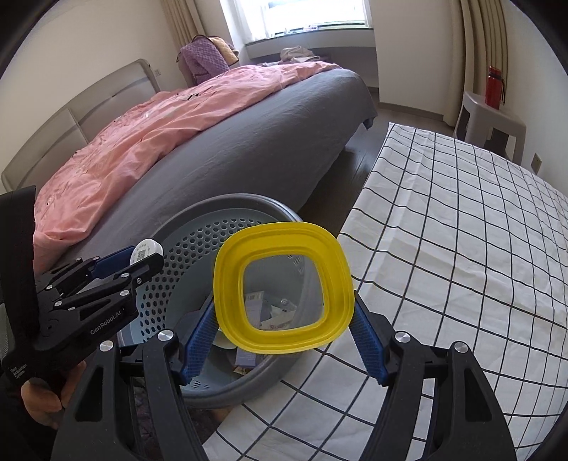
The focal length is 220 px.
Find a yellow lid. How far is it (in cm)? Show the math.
Position in the image: (265, 240)
Opposite edges: (213, 297), (350, 278)
Size in the image = √((350 − 213)² + (297 − 278)²) = 138 px
Actual size ≈ 7.1 cm
Depth = focal length × actual size / size in the image = 220 × 7.1 / 138 = 11.3 cm
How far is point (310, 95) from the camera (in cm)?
56.4
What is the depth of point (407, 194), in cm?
25.5
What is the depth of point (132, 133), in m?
0.509
